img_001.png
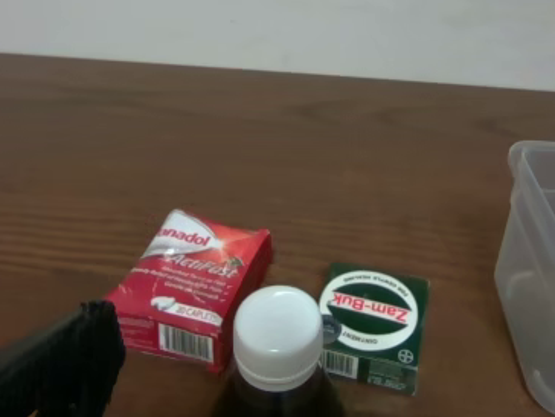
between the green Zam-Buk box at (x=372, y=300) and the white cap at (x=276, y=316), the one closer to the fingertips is the white cap.
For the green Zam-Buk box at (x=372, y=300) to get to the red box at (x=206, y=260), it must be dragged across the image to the left.
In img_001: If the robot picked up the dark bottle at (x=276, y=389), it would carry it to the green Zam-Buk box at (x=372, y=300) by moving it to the right in the frame.
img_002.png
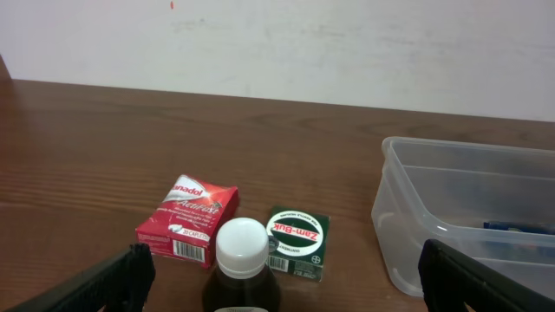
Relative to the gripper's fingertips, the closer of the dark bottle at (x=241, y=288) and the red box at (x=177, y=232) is the dark bottle.
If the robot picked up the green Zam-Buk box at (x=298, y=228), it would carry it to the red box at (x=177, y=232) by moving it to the left in the frame.
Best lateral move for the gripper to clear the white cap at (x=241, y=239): right.
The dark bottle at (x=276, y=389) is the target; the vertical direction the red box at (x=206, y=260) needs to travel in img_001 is down.
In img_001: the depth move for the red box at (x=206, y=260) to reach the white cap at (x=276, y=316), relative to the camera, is closer
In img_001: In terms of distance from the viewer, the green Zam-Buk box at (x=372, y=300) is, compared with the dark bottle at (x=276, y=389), farther.
